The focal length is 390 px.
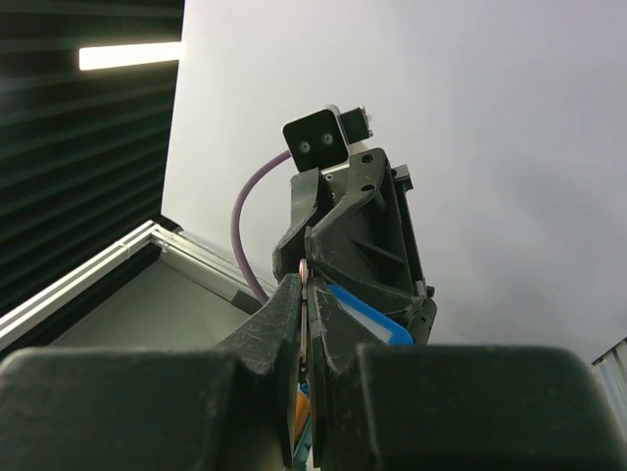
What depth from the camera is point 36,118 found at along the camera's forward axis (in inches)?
89.56

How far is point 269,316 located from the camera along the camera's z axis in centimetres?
9.9

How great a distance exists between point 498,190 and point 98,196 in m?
3.168

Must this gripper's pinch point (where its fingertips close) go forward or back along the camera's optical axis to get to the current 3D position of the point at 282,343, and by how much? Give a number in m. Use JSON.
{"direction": "back", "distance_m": 0.068}

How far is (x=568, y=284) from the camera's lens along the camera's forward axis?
2.068 feet

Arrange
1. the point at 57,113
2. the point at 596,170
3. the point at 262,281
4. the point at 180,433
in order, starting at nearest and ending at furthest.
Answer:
1. the point at 180,433
2. the point at 596,170
3. the point at 262,281
4. the point at 57,113

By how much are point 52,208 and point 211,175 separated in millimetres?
2493

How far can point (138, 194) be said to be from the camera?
3.454 metres

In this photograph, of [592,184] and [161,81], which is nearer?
[592,184]

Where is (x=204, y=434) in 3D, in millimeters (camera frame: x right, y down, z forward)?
(-9, 16, 31)

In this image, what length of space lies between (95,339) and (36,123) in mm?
1517

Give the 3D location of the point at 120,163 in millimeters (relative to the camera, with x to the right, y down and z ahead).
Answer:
(-1530, -567, 3076)

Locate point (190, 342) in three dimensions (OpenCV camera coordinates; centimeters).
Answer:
(-93.4, 83.9, 296.7)

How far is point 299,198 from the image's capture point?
247mm

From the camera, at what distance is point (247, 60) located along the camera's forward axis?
635 mm

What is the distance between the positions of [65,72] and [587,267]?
2791 millimetres

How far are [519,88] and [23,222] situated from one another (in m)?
2.956

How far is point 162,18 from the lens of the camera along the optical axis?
2.824m

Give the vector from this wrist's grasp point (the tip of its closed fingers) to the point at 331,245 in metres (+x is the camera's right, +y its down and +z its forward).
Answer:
(0.012, -0.014, 0.018)

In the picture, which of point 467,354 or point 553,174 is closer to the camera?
point 467,354

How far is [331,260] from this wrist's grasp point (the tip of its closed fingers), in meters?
0.017

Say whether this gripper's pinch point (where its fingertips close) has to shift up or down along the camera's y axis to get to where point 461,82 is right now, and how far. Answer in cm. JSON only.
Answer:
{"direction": "up", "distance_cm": 23.2}

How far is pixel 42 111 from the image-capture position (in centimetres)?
227.5

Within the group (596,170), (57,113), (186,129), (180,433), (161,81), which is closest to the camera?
(180,433)

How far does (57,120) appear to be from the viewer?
2.433m

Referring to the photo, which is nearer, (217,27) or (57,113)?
(217,27)

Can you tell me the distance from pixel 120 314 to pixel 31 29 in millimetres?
1980
